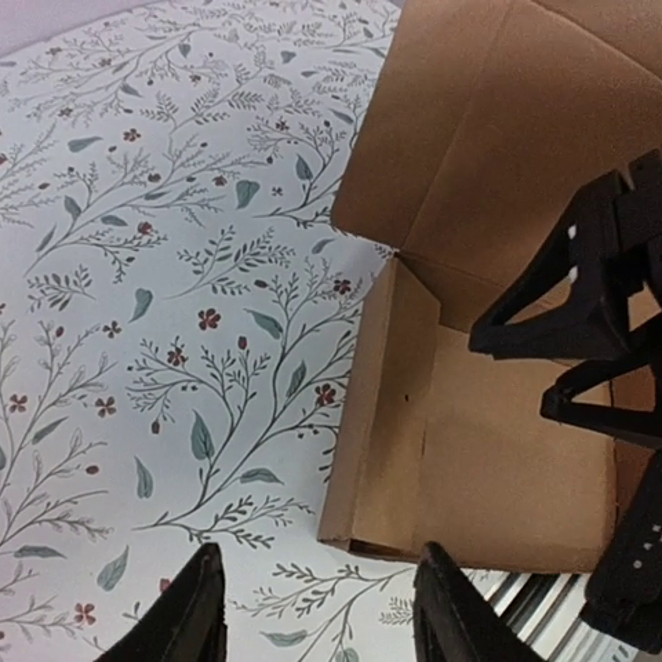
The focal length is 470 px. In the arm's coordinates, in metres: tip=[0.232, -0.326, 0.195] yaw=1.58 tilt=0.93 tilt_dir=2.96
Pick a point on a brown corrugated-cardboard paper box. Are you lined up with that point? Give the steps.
Brown corrugated-cardboard paper box: pixel (509, 102)
Where the gripper would land, going straight down: (243, 551)
Error right in the image ≈ 0.112 m
Error up in the image ≈ 0.219 m
Image right, in the arm's axes = (cos(yaw), sin(yaw)) = (cos(1.58), sin(1.58)) = (-0.009, 1.000)
Image up, in the arm's axes = (-sin(yaw), cos(yaw)) = (-1.000, -0.009)
Move = error right · image right + error up · image up = 0.112 · (-0.009, 1.000) + 0.219 · (-1.000, -0.009) = (-0.220, 0.110) m
Target = tip + move = (0.232, -0.326) + (-0.220, 0.110) = (0.012, -0.216) m
Length of the move = √((-0.220)² + 0.110²) = 0.246 m
Lined up (within 0.02 m)? 0.246 ≥ 0.02, so no
